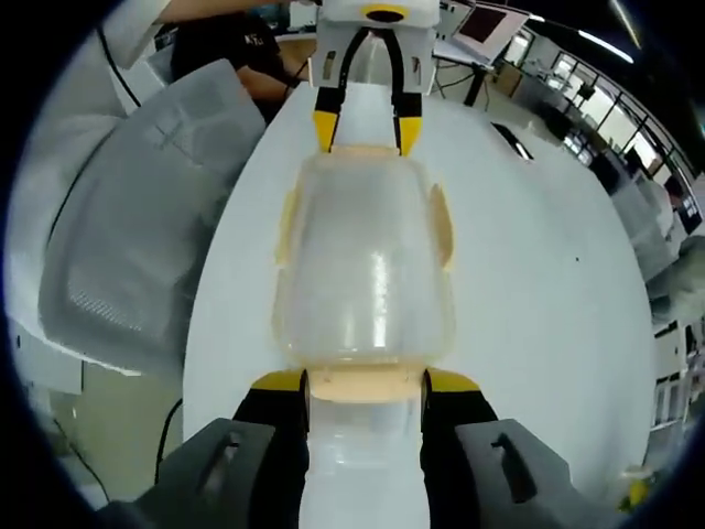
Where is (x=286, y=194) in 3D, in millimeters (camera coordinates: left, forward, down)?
(94, 276, -94)

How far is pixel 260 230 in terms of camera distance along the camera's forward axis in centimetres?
25.0

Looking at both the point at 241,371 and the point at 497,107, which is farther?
the point at 497,107

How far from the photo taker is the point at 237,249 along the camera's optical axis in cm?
23.7

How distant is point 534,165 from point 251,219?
614 millimetres

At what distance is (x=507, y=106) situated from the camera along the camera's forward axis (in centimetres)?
271.0

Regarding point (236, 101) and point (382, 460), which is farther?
point (236, 101)

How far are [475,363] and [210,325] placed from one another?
276 millimetres

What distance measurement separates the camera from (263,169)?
29.5 centimetres

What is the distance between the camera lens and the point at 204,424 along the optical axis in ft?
0.497

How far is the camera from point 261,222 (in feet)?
0.838

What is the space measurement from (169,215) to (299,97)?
39.4cm

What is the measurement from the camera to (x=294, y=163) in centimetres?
30.4

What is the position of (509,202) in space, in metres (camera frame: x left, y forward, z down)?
(-0.251, 0.326, -0.112)

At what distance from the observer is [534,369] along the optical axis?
0.208 metres

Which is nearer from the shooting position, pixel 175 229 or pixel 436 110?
pixel 175 229

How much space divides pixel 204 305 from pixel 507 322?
34.2 cm

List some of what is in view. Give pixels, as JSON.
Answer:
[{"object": "container", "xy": [366, 276]}, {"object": "chair", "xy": [143, 254]}]
